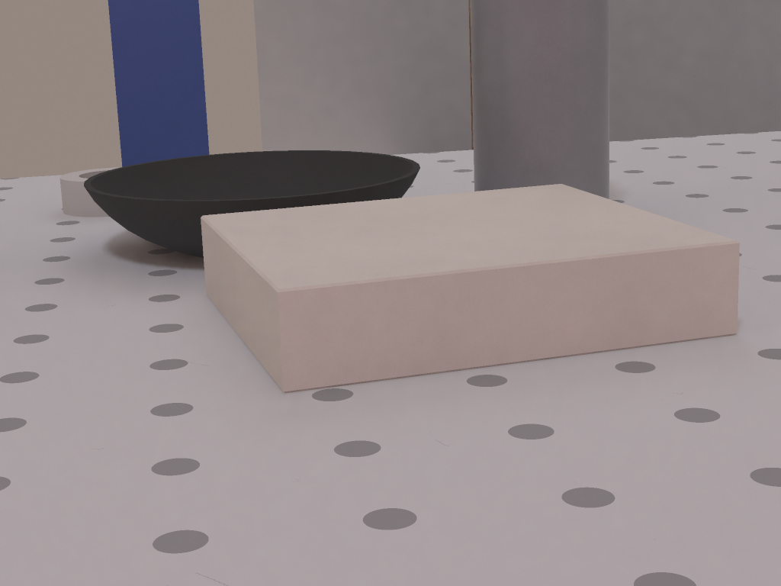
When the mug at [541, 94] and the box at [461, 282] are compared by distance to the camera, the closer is the box.
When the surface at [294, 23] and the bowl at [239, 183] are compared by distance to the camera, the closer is the bowl at [239, 183].
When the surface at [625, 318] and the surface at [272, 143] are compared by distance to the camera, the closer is the surface at [625, 318].
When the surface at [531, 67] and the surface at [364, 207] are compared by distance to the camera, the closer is the surface at [364, 207].
